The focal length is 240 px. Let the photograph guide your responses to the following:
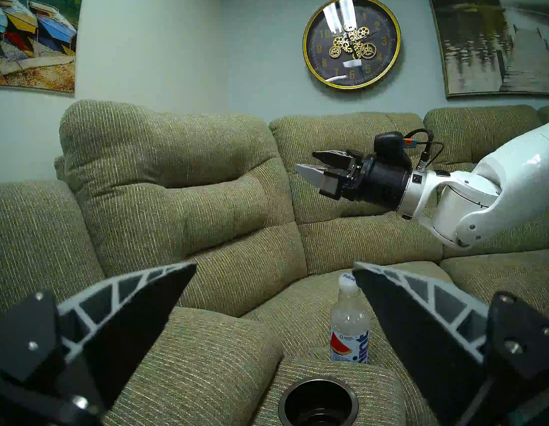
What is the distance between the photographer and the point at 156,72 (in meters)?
1.12

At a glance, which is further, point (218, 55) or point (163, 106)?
point (218, 55)

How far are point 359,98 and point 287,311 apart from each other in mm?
1307

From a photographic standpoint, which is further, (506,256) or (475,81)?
(475,81)

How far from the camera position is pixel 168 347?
33.2 cm

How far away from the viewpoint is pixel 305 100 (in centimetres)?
152.2

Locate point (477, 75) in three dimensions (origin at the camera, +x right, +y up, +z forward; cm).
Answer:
(111.5, 74.1, 108.5)

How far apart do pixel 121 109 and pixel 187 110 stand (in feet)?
2.75

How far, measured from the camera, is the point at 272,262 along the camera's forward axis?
78.5 cm

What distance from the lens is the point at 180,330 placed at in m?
0.37

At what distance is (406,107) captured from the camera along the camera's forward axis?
1306 mm

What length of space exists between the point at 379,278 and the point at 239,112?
180.7cm

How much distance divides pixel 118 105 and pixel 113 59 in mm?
562

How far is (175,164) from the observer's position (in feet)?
2.20

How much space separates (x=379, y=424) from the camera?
10.32 inches

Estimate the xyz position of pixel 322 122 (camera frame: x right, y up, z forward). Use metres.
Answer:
(0.208, 0.387, 1.019)

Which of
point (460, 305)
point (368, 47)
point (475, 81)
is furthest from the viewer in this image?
point (368, 47)
